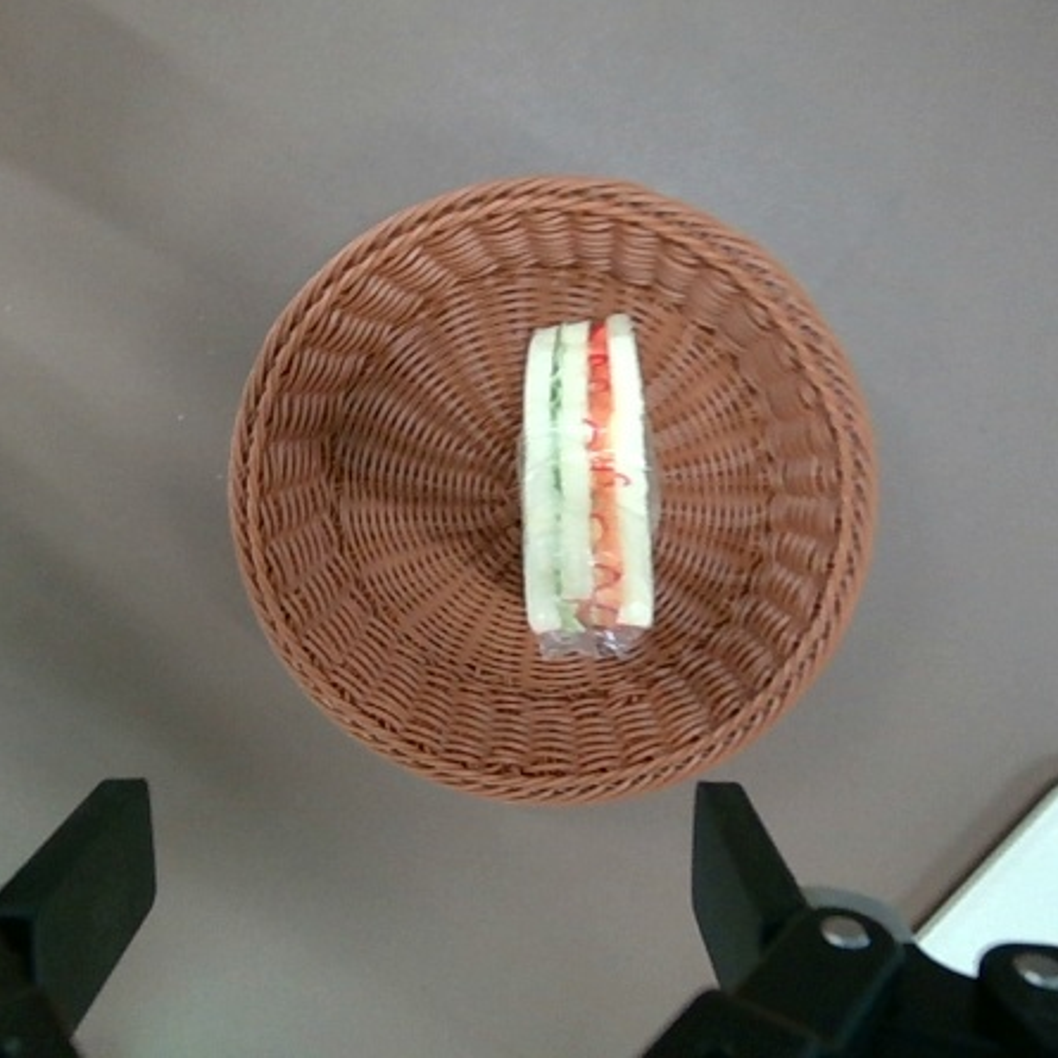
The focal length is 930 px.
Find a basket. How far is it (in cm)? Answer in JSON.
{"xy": [350, 536], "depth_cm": 47.5}
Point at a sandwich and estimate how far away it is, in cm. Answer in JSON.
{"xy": [588, 488], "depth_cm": 37.3}
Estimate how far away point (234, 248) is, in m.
0.46
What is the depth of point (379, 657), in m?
0.47
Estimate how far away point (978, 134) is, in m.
0.42
